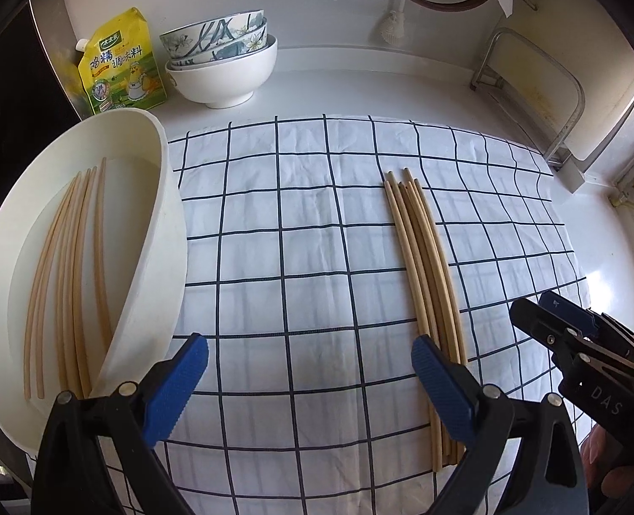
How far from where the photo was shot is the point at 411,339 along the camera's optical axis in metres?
0.164

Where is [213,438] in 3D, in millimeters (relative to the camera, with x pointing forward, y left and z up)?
(128, 67, -117)

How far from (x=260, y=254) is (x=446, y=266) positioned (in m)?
0.142

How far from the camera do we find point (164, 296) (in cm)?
11.8

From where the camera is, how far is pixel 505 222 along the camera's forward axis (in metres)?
0.212

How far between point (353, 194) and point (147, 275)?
0.168m

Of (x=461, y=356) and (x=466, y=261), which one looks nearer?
(x=461, y=356)

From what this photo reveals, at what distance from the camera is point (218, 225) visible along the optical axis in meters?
0.193

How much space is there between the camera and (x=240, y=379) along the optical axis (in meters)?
0.147

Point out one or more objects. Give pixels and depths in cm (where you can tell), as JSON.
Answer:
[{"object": "yellow seasoning bag", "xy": [119, 66]}, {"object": "checked cloth", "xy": [302, 234], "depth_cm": 19.2}, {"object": "white basin", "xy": [172, 234], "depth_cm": 12.5}, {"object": "metal rack", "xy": [567, 130]}]

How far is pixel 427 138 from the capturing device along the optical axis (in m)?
0.230

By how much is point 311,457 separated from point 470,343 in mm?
138

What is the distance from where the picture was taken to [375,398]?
0.146 metres

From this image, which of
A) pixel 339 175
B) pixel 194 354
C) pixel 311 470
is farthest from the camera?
pixel 339 175

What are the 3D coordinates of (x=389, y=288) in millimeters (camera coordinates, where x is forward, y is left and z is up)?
(179, -52, -22)

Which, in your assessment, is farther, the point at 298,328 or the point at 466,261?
the point at 466,261

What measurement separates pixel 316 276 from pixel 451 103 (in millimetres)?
357

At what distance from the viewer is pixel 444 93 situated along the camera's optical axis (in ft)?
1.068
